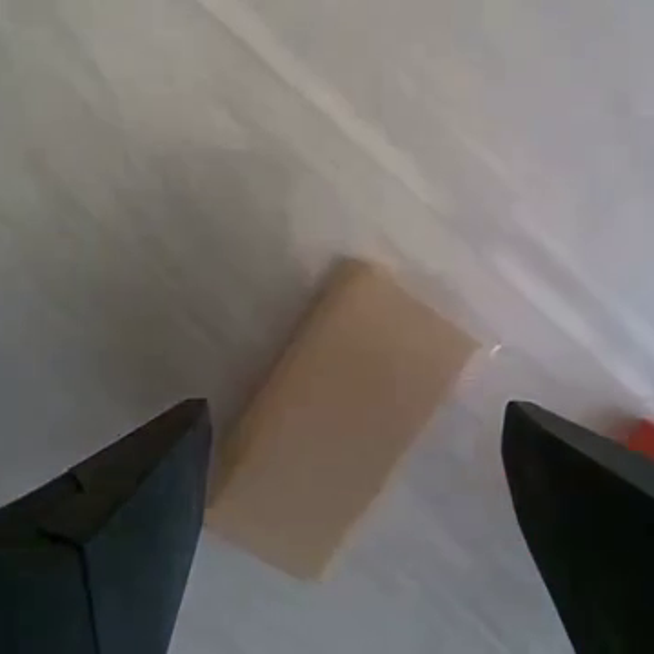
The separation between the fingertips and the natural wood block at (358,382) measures 15 mm.
